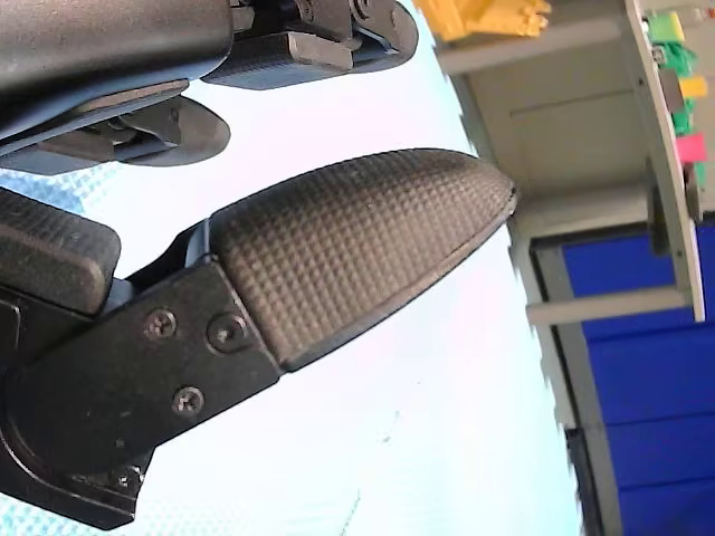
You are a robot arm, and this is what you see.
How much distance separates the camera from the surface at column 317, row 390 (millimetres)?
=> About 328 mm.
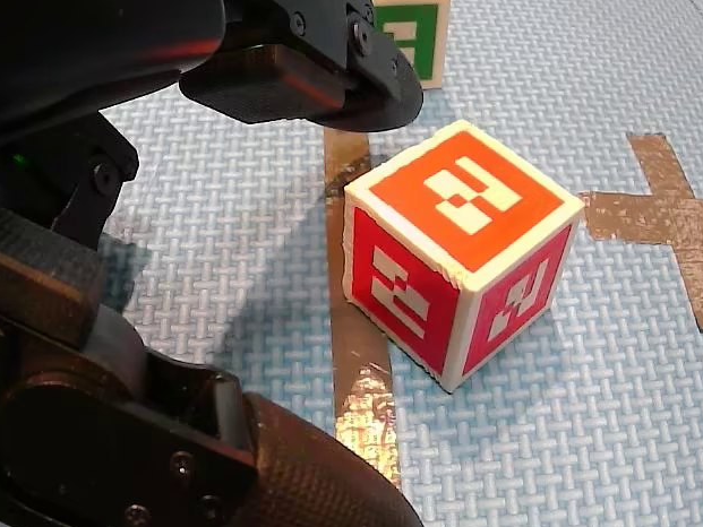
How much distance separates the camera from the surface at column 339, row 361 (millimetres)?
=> About 157 mm.
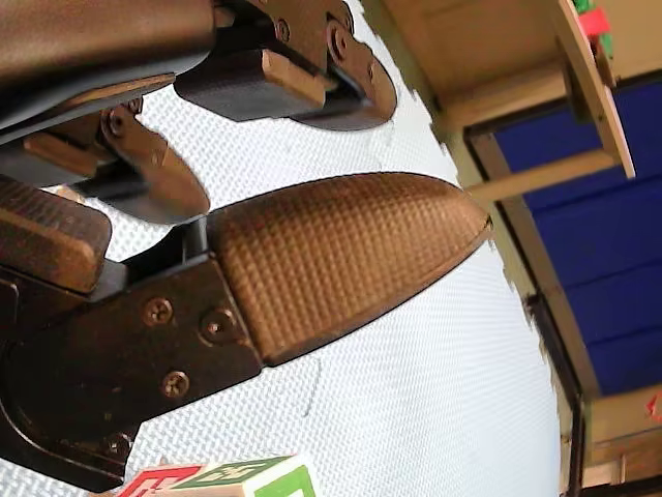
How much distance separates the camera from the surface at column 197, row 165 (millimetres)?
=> About 305 mm.
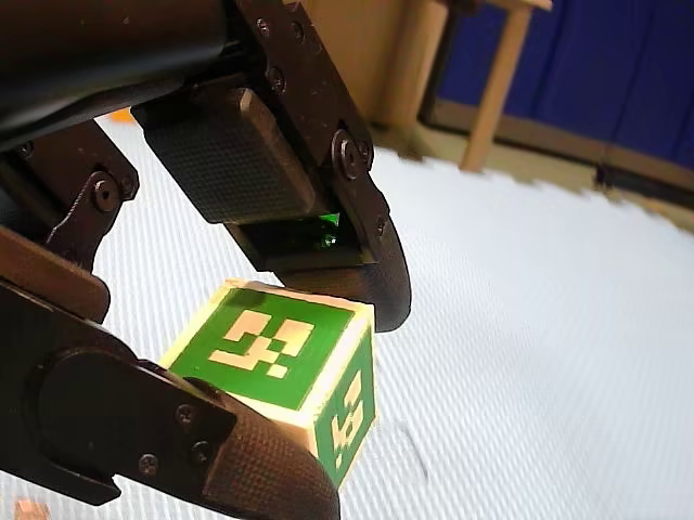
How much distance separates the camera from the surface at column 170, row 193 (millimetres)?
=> About 440 mm.
